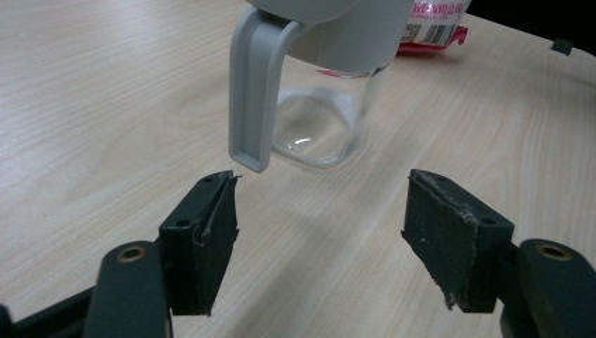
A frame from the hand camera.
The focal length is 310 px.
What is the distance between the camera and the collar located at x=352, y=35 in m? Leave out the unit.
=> 0.128
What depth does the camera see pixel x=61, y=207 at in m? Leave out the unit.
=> 0.151
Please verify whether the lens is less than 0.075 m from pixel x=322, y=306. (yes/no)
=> no
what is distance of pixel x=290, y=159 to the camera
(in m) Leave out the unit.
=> 0.194
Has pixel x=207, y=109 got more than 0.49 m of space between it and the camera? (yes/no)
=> no
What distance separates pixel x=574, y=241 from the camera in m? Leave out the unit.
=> 0.178
